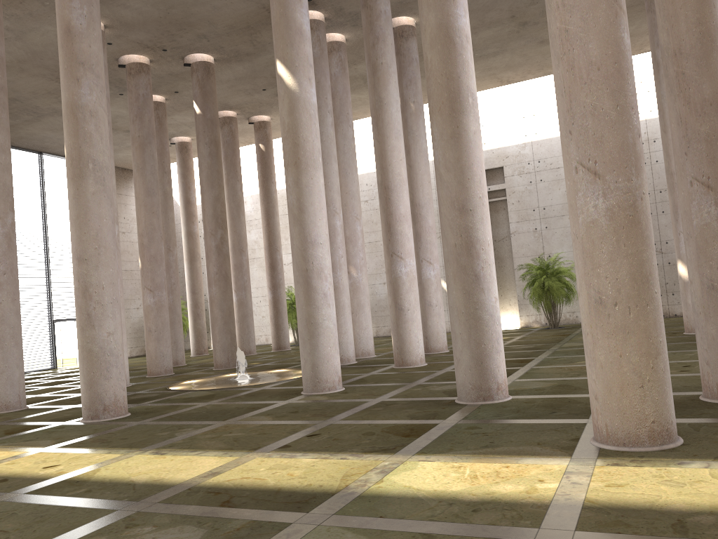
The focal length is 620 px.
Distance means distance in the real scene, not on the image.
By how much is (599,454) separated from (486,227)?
4.42 m

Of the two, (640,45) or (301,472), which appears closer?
(301,472)

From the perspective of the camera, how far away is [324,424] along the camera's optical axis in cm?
894

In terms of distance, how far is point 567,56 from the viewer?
647 cm

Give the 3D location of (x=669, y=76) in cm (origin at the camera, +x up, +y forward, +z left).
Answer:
(260, 838, -418)

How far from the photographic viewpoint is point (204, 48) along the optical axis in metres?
20.4

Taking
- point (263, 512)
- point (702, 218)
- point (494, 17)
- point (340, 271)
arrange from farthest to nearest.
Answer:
point (494, 17), point (340, 271), point (702, 218), point (263, 512)

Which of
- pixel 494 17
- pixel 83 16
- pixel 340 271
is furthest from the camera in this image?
pixel 494 17

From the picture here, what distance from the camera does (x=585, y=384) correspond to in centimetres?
1043

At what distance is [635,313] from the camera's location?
20.1ft

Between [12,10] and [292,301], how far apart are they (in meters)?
17.2

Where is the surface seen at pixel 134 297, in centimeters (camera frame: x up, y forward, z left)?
(-157, 3441, 1244)

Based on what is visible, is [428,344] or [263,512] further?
[428,344]

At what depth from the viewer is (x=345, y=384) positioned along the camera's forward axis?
13301 mm

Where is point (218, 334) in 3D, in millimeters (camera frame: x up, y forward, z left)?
(-2119, 20318, 4594)

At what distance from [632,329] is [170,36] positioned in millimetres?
17582

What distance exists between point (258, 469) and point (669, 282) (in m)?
23.2

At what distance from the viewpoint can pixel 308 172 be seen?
12.5 m

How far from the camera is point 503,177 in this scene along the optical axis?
28512 millimetres

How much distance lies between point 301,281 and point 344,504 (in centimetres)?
749

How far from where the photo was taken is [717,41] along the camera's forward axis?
26.4 feet

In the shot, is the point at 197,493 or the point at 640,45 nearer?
the point at 197,493

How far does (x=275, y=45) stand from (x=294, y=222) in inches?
147
